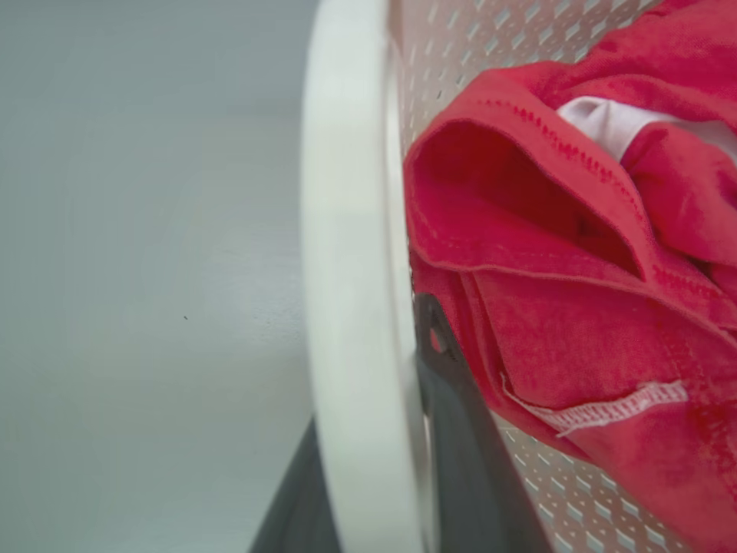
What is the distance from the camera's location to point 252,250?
0.222 metres

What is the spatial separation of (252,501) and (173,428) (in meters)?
0.062

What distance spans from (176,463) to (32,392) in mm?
94

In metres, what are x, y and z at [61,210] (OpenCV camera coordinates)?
(-0.175, -0.037, 0.221)

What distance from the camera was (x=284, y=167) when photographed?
0.725 ft

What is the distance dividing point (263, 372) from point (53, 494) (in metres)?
0.144

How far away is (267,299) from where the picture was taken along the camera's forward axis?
221 millimetres

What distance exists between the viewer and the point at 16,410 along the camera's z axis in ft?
0.720

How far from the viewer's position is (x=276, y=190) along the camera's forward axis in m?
0.221

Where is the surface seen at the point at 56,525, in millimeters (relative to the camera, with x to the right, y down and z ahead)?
(-186, 148, 217)

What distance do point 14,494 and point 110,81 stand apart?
248 millimetres

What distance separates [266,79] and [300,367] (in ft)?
0.548

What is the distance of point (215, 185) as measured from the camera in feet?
0.728

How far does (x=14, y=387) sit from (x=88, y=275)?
80 millimetres

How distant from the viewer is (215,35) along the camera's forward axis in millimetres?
220

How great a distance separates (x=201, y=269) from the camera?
22.2cm

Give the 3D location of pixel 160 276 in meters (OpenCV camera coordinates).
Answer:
(-0.119, 0.000, 0.222)

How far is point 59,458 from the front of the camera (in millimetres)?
217
